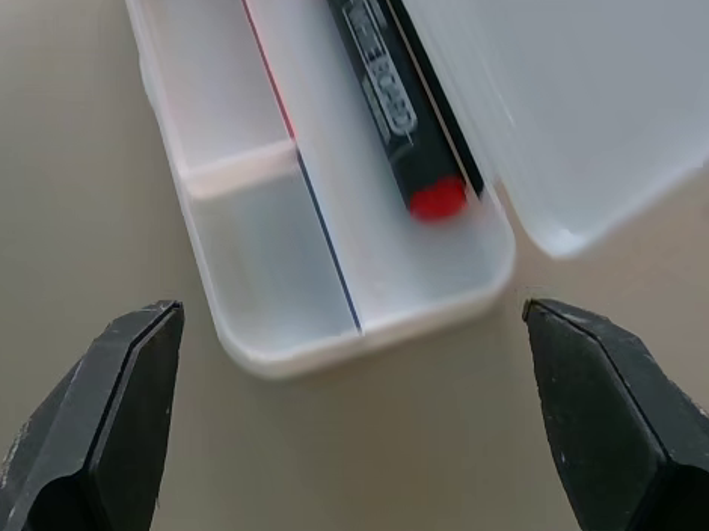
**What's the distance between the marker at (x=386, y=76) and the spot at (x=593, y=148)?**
I get 6.9 centimeters.

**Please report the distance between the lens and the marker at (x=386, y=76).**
Close to 18.5 centimeters.

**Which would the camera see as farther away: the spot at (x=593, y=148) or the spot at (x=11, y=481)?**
I'd go with the spot at (x=593, y=148).

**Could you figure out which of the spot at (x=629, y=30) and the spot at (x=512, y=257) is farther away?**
The spot at (x=512, y=257) is further.

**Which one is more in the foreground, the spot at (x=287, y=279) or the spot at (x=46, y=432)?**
The spot at (x=46, y=432) sits closer.

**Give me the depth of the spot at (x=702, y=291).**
About 18.2 centimeters.

